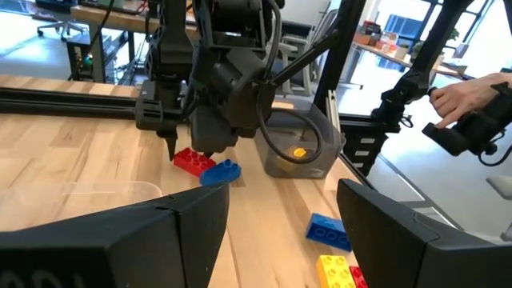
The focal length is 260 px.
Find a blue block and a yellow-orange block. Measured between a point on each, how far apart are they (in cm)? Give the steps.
Blue block: pixel (326, 229), depth ~ 34.7 cm
Yellow-orange block: pixel (333, 270), depth ~ 29.6 cm
Gap across the image ~ 3.2 cm
Depth gap = 34.7 - 29.6 = 5.1 cm
Total distance = sqrt(gap across the image**2 + depth gap**2) = sqrt(3.2**2 + 5.1**2) = 6.0 cm
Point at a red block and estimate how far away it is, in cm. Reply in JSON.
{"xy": [190, 161], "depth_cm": 43.1}
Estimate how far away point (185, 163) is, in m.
0.427
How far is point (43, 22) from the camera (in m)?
3.372
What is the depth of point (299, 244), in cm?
34.6
